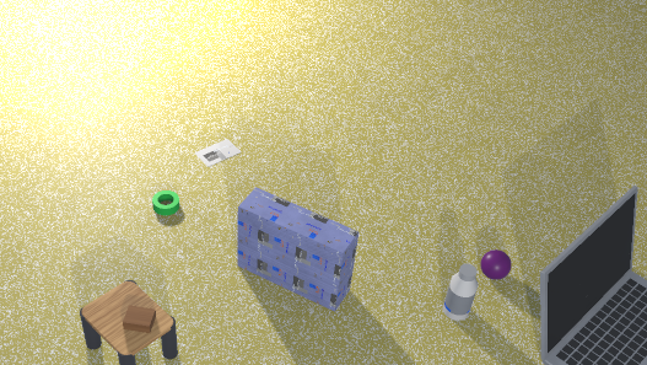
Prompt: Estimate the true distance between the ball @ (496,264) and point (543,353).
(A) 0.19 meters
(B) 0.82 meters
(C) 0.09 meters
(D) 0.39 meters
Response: A

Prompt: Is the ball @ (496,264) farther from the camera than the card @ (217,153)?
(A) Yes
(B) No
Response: B

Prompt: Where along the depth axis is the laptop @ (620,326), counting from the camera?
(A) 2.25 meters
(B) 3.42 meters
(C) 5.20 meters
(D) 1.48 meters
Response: D

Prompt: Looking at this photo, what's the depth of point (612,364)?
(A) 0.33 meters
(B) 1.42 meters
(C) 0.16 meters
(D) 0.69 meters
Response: B

